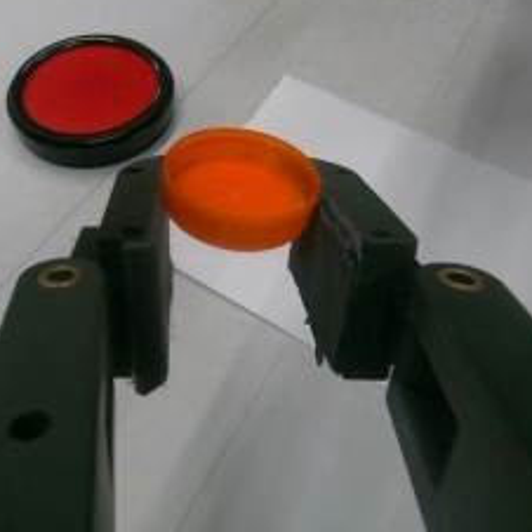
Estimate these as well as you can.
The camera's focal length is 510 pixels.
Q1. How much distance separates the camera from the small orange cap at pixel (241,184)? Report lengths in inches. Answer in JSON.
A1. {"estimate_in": 3.3}

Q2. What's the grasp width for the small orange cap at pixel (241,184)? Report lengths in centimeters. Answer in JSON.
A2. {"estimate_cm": 2.5}

